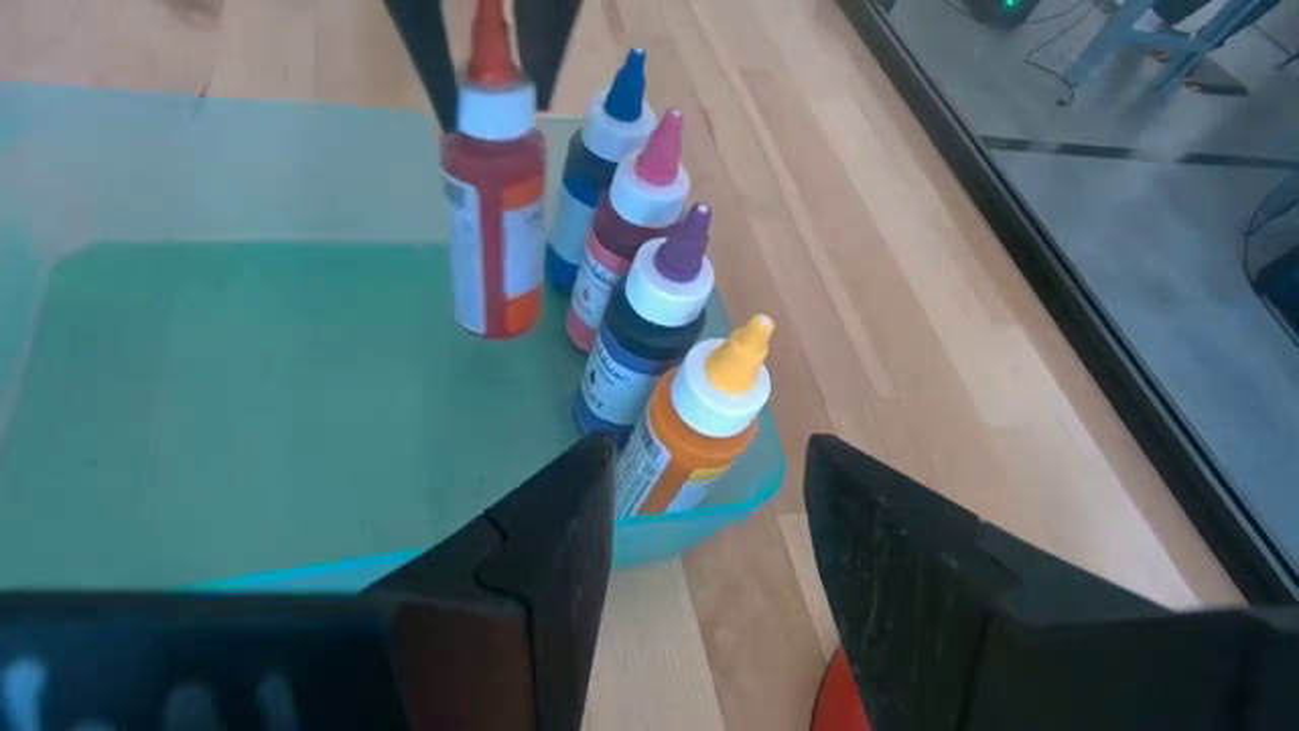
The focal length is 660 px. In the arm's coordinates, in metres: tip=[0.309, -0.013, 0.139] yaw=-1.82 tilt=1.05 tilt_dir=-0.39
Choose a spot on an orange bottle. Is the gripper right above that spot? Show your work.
Orange bottle: at (693, 437)
Where the gripper would land: (570, 690)
Offset right in the image ≈ 0.020 m
Offset up in the image ≈ 0.055 m
Image right, in the arm's axes = (cos(yaw), sin(yaw)) = (cos(-1.82), sin(-1.82)) = (-0.247, -0.969)
Image up, in the arm's axes = (-sin(yaw), cos(yaw)) = (0.969, -0.247)
Move = offset right × image right + offset up × image up = 0.020 × (-0.247, -0.969) + 0.055 × (0.969, -0.247) = (0.048, -0.033) m
New position = tip + move = (0.309, -0.013) + (0.048, -0.033) = (0.357, -0.046) m
Length of the move = √(0.048² + (-0.033)²) = 0.058 m
Lined up (within 0.02 m)? 0.058 ≥ 0.02, so no
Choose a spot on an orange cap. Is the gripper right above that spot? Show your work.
Orange cap: at (494, 72)
Where the gripper would land: (570, 690)
Offset right in the image ≈ -0.056 m
Offset up in the image ≈ 0.142 m
Image right, in the arm's axes = (cos(yaw), sin(yaw)) = (cos(-1.82), sin(-1.82)) = (-0.247, -0.969)
Image up, in the arm's axes = (-sin(yaw), cos(yaw)) = (0.969, -0.247)
Move = offset right × image right + offset up × image up = -0.056 × (-0.247, -0.969) + 0.142 × (0.969, -0.247) = (0.151, 0.019) m
New position = tip + move = (0.309, -0.013) + (0.151, 0.019) = (0.460, 0.006) m
Length of the move = √(0.151² + 0.019²) = 0.152 m
Lined up (within 0.02 m)? 0.152 ≥ 0.02, so no
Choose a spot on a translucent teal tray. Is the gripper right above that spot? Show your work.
Translucent teal tray: at (264, 419)
Where the gripper would land: (570, 690)
Offset right in the image ≈ -0.124 m
Offset up in the image ≈ 0.085 m
Image right, in the arm's axes = (cos(yaw), sin(yaw)) = (cos(-1.82), sin(-1.82)) = (-0.247, -0.969)
Image up, in the arm's axes = (-sin(yaw), cos(yaw)) = (0.969, -0.247)
Move = offset right × image right + offset up × image up = -0.124 × (-0.247, -0.969) + 0.085 × (0.969, -0.247) = (0.113, 0.099) m
New position = tip + move = (0.309, -0.013) + (0.113, 0.099) = (0.422, 0.086) m
Length of the move = √(0.113² + 0.099²) = 0.150 m
Lined up (within 0.02 m)? 0.150 ≥ 0.02, so no
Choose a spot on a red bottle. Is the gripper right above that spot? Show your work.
Red bottle: at (494, 149)
Where the gripper would land: (570, 690)
Offset right in the image ≈ -0.053 m
Offset up in the image ≈ 0.130 m
Image right, in the arm's axes = (cos(yaw), sin(yaw)) = (cos(-1.82), sin(-1.82)) = (-0.247, -0.969)
Image up, in the arm's axes = (-sin(yaw), cos(yaw)) = (0.969, -0.247)
Move = offset right × image right + offset up × image up = -0.053 × (-0.247, -0.969) + 0.130 × (0.969, -0.247) = (0.139, 0.019) m
New position = tip + move = (0.309, -0.013) + (0.139, 0.019) = (0.448, 0.006) m
Length of the move = √(0.139² + 0.019²) = 0.140 m
Lined up (within 0.02 m)? 0.140 ≥ 0.02, so no
